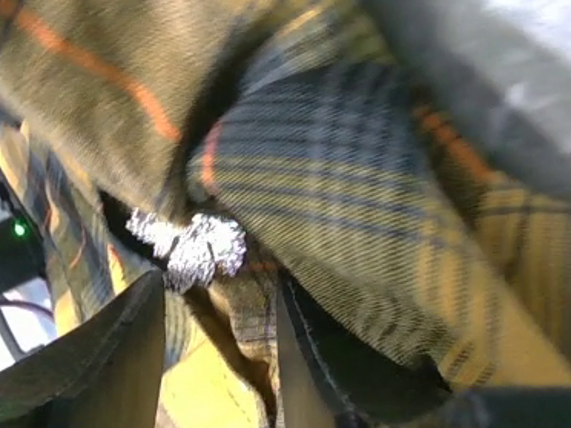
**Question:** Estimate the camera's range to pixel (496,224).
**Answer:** The camera is 0.097 m from pixel (496,224).

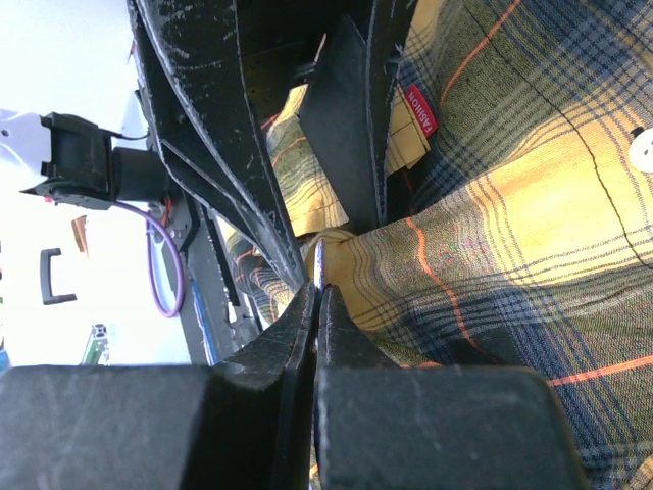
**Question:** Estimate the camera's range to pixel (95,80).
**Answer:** The camera is 0.663 m from pixel (95,80).

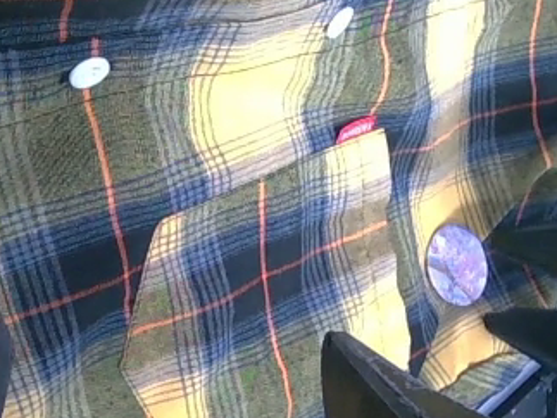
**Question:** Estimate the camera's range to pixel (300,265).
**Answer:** The camera is 0.290 m from pixel (300,265).

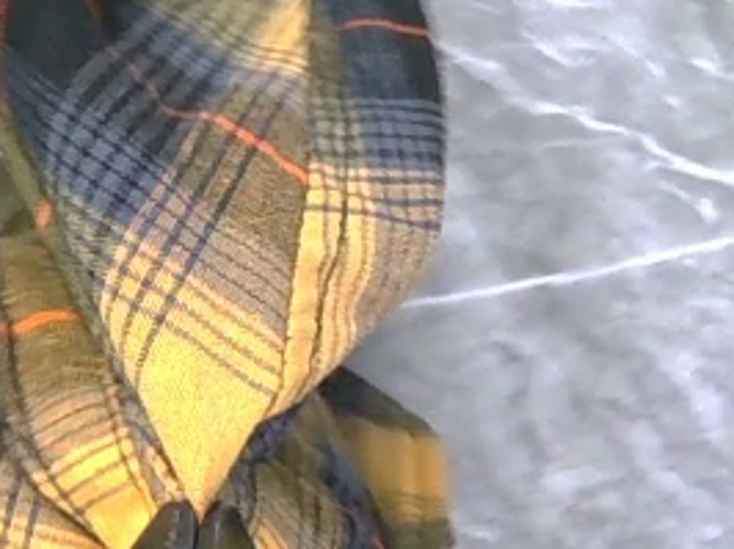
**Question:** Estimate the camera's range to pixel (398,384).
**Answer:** The camera is 0.375 m from pixel (398,384).

